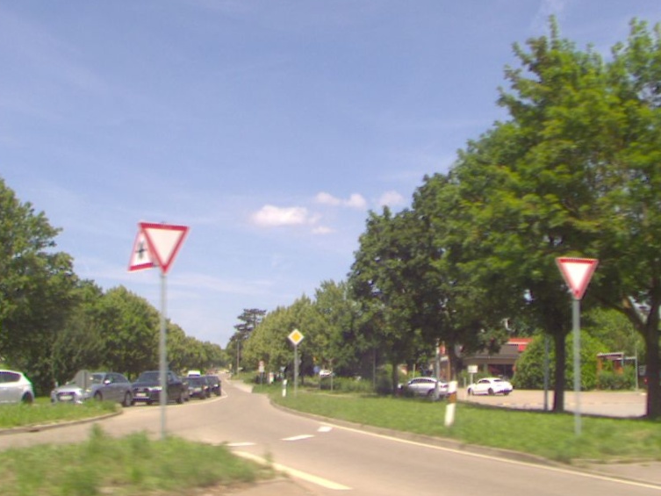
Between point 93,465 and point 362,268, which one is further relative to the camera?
point 362,268

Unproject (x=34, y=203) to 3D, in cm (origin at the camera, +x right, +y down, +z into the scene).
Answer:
(-1448, -206, 4228)

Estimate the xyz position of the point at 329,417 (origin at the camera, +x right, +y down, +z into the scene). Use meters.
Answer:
(-0.03, 4.56, 23.86)

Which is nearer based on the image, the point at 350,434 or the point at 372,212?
the point at 350,434

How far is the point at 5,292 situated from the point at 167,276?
123 feet

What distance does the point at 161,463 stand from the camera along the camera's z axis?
9.41 metres

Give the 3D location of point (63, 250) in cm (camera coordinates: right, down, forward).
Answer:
(-1386, 16, 4467)

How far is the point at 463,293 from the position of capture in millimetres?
41757

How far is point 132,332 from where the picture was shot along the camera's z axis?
2940 inches

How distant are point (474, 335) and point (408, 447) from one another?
26.3 meters

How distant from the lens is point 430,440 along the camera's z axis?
17.6 m

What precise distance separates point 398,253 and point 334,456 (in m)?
30.2

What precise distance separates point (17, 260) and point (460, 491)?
3481cm

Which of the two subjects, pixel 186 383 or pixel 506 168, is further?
pixel 186 383

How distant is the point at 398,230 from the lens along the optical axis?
144 feet

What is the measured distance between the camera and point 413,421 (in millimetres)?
19606

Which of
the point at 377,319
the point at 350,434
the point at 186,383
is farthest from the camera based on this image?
the point at 377,319

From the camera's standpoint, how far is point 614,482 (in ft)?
40.4

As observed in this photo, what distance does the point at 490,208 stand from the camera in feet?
85.3

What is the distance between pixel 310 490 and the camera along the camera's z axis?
9223 mm

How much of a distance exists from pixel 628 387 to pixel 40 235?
5577 centimetres

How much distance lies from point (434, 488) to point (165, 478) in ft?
10.8

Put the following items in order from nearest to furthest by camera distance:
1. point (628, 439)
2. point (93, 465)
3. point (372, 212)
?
point (93, 465)
point (628, 439)
point (372, 212)
